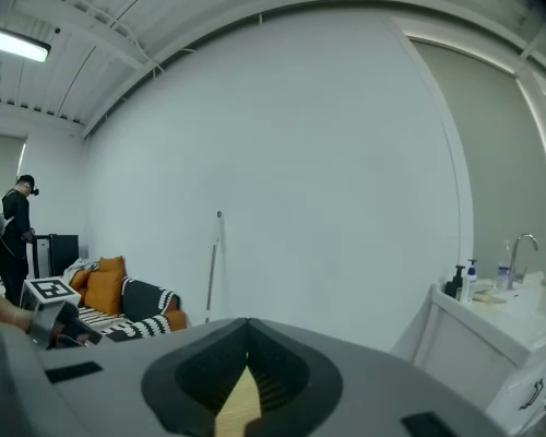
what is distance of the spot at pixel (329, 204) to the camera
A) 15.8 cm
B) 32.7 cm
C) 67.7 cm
C
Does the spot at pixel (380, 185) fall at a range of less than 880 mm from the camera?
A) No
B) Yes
B
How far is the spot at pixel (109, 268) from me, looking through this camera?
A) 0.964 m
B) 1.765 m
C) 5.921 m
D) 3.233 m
A
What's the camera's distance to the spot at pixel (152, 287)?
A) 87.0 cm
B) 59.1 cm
A
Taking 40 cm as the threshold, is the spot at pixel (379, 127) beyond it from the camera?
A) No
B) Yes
B
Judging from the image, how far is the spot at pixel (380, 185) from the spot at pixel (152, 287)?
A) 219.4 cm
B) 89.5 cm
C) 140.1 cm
C
